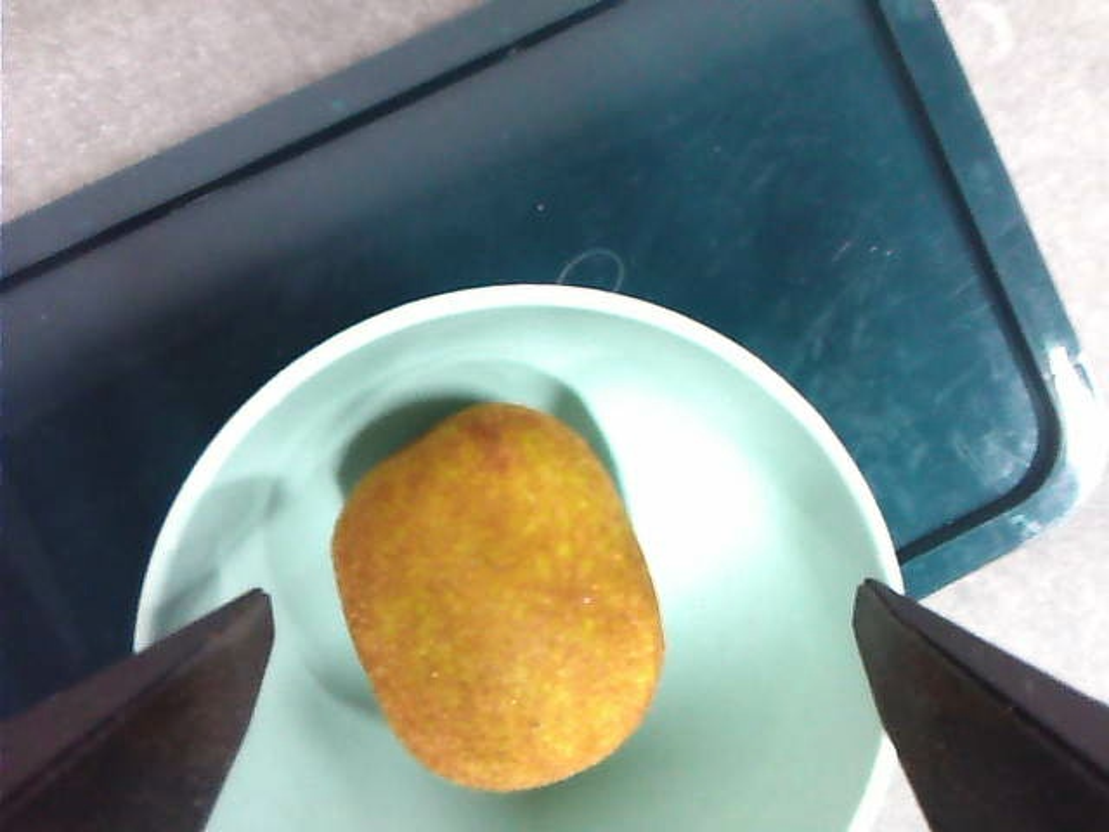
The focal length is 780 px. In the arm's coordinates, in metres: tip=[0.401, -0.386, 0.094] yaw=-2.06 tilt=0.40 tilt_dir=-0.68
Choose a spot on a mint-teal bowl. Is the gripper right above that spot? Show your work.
Mint-teal bowl: at (745, 503)
Spot straight below the gripper: (565, 586)
Gap right in the picture ≈ 0.041 m
Gap up in the picture ≈ 0.013 m
Picture right, in the arm's axes = (cos(yaw), sin(yaw)) = (cos(-2.06), sin(-2.06)) = (-0.470, -0.883)
Picture up, in the arm's axes = (-sin(yaw), cos(yaw)) = (0.883, -0.470)
Move = gap right * picture right + gap up * picture up = 0.041 * (-0.470, -0.883) + 0.013 * (0.883, -0.470) = (-0.008, -0.042) m
Target = tip + move = (0.401, -0.386) + (-0.008, -0.042) = (0.393, -0.428) m
Distance to move = sqrt((-0.008)^2 + (-0.042)^2) = 0.043 m
Lined up (within 0.02 m)? 0.043 >= 0.02, so no
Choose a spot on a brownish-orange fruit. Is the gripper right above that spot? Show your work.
Brownish-orange fruit: at (498, 593)
Spot straight below the gripper: (565, 586)
Gap right in the picture ≈ -0.011 m
Gap up in the picture ≈ 0.000 m
Picture right, in the arm's axes = (cos(yaw), sin(yaw)) = (cos(-2.06), sin(-2.06)) = (-0.470, -0.883)
Picture up, in the arm's axes = (-sin(yaw), cos(yaw)) = (0.883, -0.470)
Move = gap right * picture right + gap up * picture up = -0.011 * (-0.470, -0.883) + 0.000 * (0.883, -0.470) = (0.005, 0.010) m
Target = tip + move = (0.401, -0.386) + (0.005, 0.010) = (0.406, -0.376) m
Distance to move = sqrt(0.005^2 + 0.010^2) = 0.011 m
Lined up (within 0.02 m)? 0.011 < 0.02, so yes
